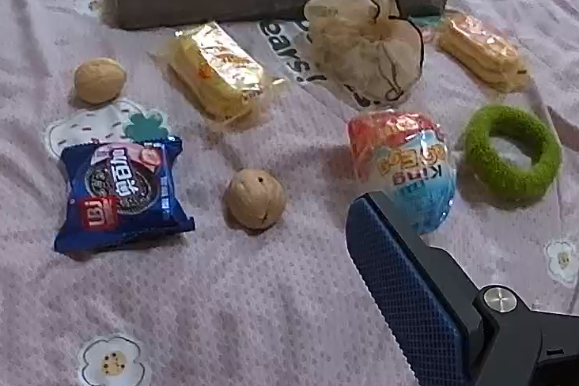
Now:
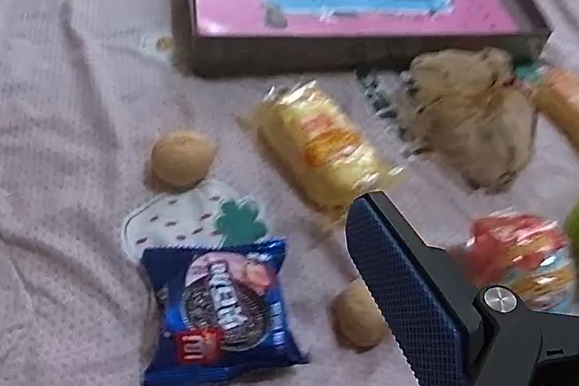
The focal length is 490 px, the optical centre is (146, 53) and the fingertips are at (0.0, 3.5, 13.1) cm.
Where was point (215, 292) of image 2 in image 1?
[114, 169]
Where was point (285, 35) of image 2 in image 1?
out of view
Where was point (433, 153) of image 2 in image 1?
[326, 80]
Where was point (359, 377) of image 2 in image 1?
[248, 252]
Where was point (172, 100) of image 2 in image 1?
[98, 44]
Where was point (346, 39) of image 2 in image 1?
out of view
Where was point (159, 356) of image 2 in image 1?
[67, 223]
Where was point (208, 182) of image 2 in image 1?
[120, 99]
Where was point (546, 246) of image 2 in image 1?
[412, 127]
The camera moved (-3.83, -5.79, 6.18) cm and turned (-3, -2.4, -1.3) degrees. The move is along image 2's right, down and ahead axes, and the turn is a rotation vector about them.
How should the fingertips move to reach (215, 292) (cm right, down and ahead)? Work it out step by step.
Same point in image 1: (114, 169)
Lens distortion: too large to triangulate
Depth ≈ 19.7 cm
Right of the camera ≈ 3.0 cm
Down from the camera ≈ 10.6 cm
From the fingertips = (right, down, depth) - fingertips = (3.0, 10.6, 19.7) - (0.0, 3.5, 13.1) = (3.0, 7.1, 6.6) cm
Would the fingertips close on that exact spot? no
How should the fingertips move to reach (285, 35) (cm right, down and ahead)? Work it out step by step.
Same point in image 1: out of view, so can't triangulate
Depth ≈ 31.1 cm
Right of the camera ≈ 9.0 cm
Down from the camera ≈ -1.1 cm
From the fingertips = (right, down, depth) - fingertips = (9.0, -1.1, 31.1) - (0.0, 3.5, 13.1) = (9.0, -4.6, 18.0) cm
Would the fingertips close on that exact spot? no
